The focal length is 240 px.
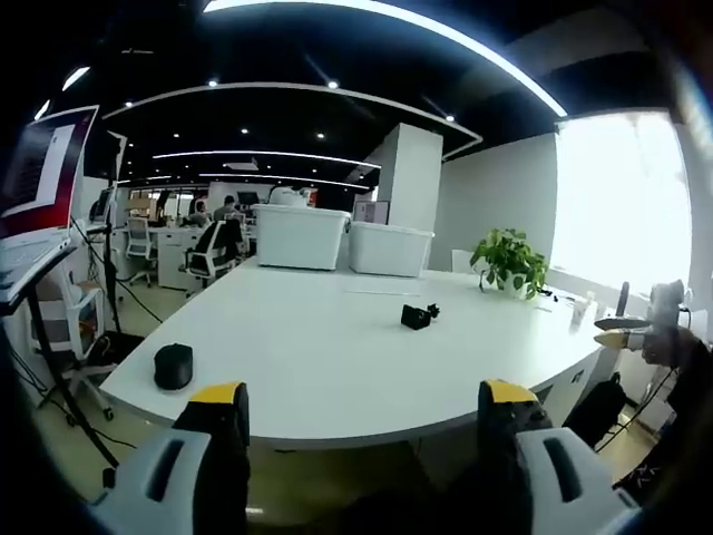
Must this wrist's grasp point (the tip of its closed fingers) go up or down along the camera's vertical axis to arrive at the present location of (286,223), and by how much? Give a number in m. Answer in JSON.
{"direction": "up", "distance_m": 0.253}

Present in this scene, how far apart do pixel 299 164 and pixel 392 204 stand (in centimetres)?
320.8

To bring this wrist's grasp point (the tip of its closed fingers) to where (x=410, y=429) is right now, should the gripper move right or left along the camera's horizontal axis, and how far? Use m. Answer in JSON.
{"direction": "right", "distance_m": 0.057}

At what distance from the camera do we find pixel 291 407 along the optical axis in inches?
9.40

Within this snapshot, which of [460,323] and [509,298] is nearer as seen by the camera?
[460,323]

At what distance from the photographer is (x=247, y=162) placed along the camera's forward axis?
4.749 meters

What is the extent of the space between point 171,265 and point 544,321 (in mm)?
3522

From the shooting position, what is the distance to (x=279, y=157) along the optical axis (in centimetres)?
486.9

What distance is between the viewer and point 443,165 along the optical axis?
14.753ft

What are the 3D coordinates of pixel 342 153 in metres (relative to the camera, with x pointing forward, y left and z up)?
(4.977, 0.506, 2.739)

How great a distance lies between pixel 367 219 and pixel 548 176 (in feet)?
8.174

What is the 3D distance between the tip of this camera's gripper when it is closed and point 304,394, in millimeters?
196

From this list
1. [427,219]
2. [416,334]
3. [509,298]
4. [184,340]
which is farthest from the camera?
[427,219]

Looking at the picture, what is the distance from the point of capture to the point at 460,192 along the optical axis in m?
3.906

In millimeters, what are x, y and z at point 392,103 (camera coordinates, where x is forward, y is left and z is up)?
(2566, -382, 2262)

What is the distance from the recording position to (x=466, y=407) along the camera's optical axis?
0.862 feet

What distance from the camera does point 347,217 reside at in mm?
1013

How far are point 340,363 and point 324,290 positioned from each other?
427 millimetres

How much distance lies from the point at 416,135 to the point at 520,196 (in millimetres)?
1730

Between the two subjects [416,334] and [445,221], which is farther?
[445,221]

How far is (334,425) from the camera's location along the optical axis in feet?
0.731

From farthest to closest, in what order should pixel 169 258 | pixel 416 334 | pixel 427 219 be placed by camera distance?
pixel 427 219 → pixel 169 258 → pixel 416 334

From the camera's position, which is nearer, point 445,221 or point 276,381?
point 276,381

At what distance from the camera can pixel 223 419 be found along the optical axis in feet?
0.206

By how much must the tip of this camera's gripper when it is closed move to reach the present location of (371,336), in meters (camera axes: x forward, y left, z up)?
(0.349, -0.017, -0.083)

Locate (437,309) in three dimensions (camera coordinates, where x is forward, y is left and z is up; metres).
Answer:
(0.589, -0.191, -0.100)

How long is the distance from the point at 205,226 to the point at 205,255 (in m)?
1.371
